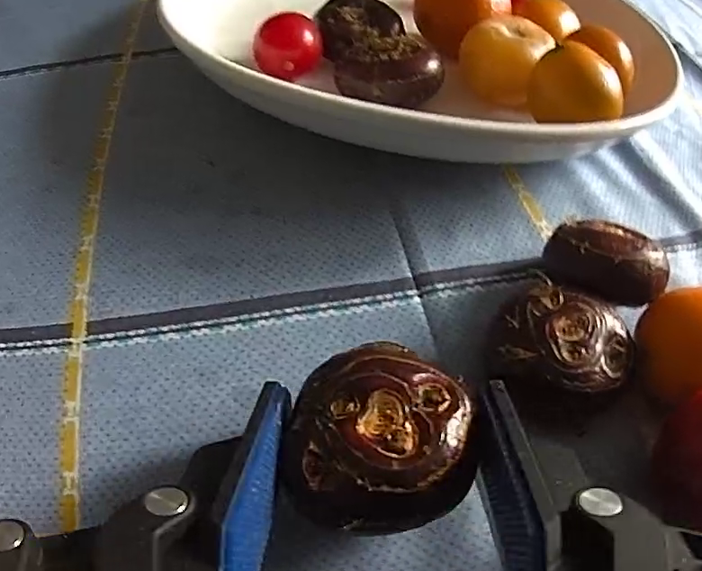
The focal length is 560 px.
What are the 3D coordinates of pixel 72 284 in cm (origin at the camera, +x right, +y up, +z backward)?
(-8.9, 0.0, -16.2)

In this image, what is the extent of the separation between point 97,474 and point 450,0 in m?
0.227

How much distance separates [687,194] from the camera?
211 mm

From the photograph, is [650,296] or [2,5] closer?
[650,296]

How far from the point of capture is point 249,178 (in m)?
0.197

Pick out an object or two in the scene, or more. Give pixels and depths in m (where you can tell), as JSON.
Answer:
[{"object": "orange mandarin", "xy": [696, 345], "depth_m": 0.128}, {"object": "dark brown water chestnut", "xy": [379, 448]}]

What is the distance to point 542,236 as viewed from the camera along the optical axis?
0.189m

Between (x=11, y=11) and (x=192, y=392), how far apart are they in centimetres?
32.2

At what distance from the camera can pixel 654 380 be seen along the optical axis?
138 millimetres

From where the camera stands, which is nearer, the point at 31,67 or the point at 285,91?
the point at 285,91

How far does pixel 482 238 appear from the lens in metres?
0.186

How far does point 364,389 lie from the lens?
105 mm

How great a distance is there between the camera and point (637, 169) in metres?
0.218

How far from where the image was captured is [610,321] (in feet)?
0.460

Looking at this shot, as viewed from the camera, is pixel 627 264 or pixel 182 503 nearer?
pixel 182 503

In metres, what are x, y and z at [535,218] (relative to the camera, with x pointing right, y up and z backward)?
(0.067, 0.024, -0.194)

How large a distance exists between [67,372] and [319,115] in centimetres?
10.9

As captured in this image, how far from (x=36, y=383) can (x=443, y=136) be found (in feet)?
0.466
